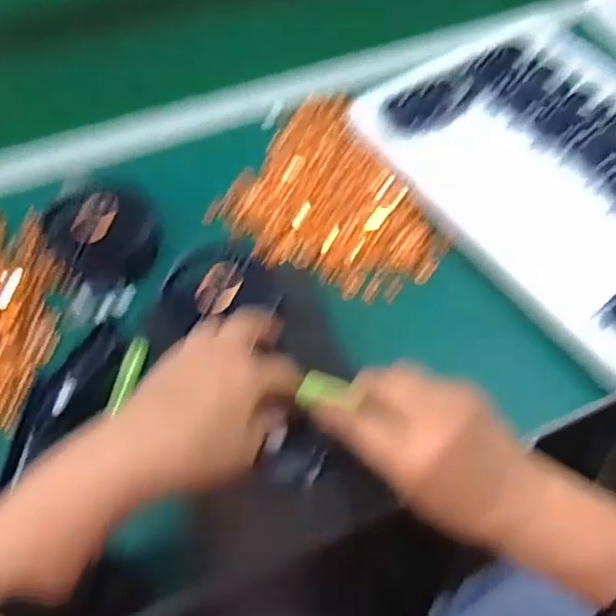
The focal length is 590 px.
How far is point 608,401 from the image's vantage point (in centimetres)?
42.0

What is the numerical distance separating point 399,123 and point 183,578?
408 millimetres

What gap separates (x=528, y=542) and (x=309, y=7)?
91.3 centimetres

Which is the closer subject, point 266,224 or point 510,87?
point 266,224

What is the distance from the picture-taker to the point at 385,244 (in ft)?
1.631

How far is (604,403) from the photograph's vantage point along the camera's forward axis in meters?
0.421

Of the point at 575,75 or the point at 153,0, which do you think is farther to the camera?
the point at 153,0

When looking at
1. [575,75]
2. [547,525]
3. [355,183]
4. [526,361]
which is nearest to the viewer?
[547,525]

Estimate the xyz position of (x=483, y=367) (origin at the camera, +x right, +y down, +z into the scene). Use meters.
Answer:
(0.144, 0.048, 0.467)

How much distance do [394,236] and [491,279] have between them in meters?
0.089

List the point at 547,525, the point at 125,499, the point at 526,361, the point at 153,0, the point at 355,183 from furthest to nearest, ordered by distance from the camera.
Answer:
the point at 153,0, the point at 355,183, the point at 526,361, the point at 547,525, the point at 125,499

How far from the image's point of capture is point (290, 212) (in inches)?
20.48

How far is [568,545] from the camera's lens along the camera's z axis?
0.993 feet

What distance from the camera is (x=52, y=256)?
1.669 ft

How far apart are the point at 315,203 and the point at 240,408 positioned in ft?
0.826

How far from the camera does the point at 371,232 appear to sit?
19.65 inches

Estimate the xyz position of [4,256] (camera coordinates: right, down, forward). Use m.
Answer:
(-0.246, -0.043, 0.510)

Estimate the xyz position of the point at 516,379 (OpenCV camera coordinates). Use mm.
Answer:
(168, 57, 458)

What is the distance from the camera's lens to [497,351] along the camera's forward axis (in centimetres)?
46.6

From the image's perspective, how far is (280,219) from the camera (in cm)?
52.0

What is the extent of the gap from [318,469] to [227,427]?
0.107 metres

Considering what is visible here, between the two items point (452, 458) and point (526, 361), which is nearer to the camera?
point (452, 458)

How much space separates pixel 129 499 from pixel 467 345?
29.4cm
